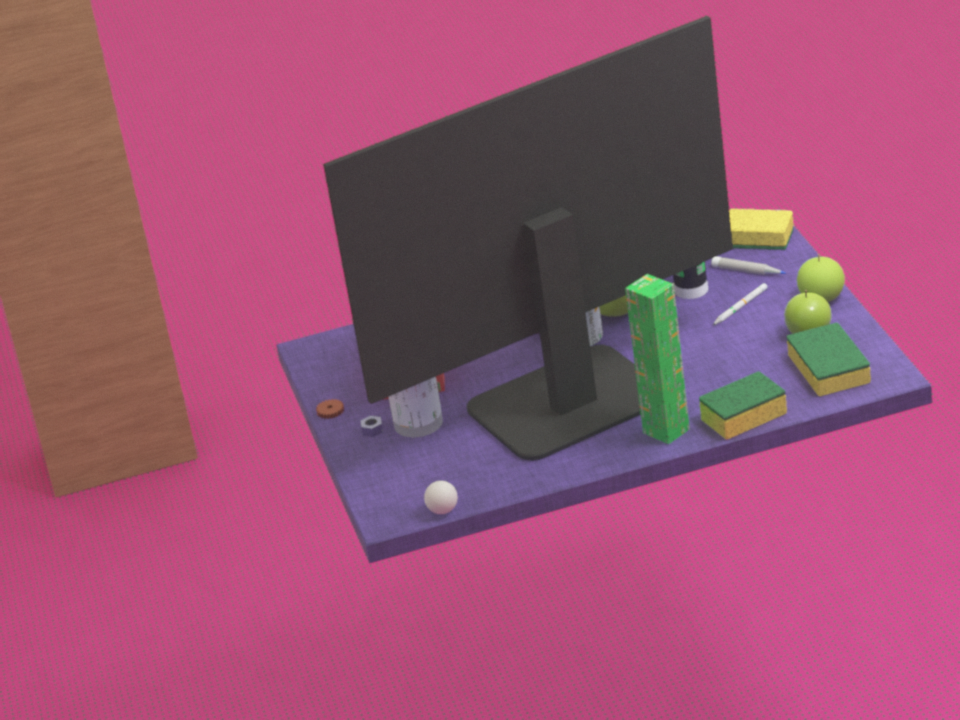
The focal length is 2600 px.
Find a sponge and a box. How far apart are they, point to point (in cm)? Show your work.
Sponge: pixel (828, 359), depth ≈ 325.5 cm
Box: pixel (657, 358), depth ≈ 313.2 cm
Offset across the image ≈ 22.2 cm
Depth offset = 325.5 − 313.2 = 12.3 cm
Distance = √(offset across the image² + depth offset²) = √(22.2² + 12.3²) = 25.4 cm
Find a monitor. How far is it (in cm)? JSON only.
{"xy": [535, 232], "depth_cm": 312.4}
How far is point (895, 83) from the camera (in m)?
5.603
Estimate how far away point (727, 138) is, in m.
5.496
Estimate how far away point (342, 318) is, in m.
5.088
